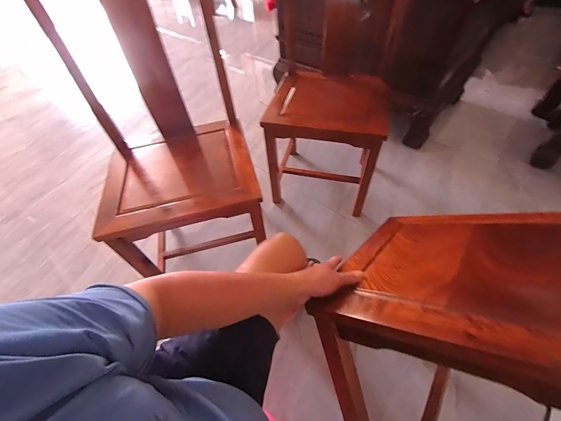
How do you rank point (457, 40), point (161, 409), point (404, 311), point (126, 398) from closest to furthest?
point (126, 398), point (161, 409), point (404, 311), point (457, 40)

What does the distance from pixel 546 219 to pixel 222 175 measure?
0.794 metres

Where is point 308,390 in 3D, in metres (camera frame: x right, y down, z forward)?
(0.088, 0.567, 0.812)

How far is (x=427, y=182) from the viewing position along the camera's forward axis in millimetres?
1340

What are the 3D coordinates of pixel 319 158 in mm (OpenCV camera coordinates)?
(234, -307, 1530)

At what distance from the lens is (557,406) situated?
0.273 metres

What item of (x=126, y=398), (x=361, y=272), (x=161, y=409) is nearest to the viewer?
(x=126, y=398)

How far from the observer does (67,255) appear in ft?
4.145

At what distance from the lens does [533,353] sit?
0.901 ft

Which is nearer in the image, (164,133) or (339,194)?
(164,133)

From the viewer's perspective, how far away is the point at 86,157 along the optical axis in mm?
1717

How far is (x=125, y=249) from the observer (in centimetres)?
74.2

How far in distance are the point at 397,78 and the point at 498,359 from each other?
145.9 centimetres

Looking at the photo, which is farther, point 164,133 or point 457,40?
point 457,40

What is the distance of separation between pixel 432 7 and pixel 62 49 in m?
1.434

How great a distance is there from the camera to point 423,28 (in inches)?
48.14

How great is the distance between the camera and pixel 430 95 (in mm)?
1321

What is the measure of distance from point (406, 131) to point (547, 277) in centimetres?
127.3

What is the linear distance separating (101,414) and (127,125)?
7.216 ft

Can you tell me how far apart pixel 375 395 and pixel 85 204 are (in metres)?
1.585

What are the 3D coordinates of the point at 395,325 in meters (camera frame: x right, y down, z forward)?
(0.164, 0.164, 0.366)

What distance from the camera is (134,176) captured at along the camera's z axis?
82.4 centimetres
